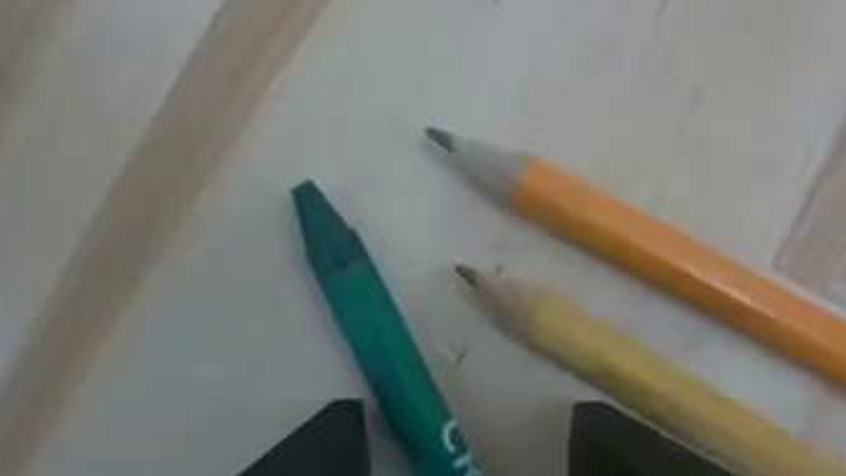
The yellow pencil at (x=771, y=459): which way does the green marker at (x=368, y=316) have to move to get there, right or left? right
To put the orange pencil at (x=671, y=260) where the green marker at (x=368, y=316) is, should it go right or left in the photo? left
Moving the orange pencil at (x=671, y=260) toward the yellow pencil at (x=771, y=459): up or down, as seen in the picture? down
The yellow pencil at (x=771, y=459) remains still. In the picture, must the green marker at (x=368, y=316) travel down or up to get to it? down
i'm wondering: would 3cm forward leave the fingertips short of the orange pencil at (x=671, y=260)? no
